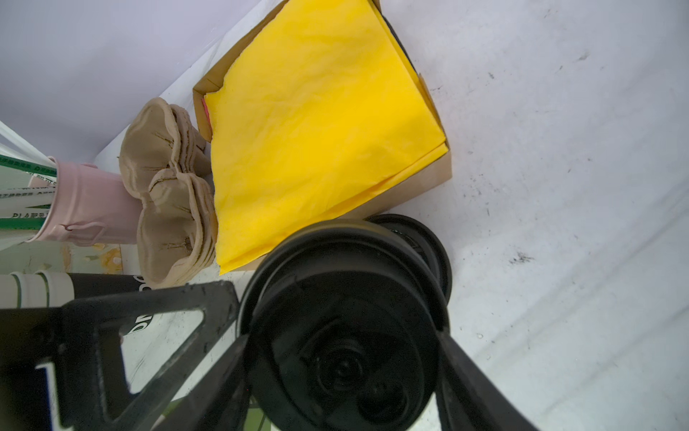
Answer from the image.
What is the distance between the camera and the black plastic lid at [341, 336]? Answer: 3.2 inches.
Which is the closer of the two, the spot at pixel [380, 251] or the spot at pixel [511, 112]? Answer: The spot at pixel [380, 251].
Give me the depth of the spot at pixel [159, 398]. Answer: 3.7 inches.
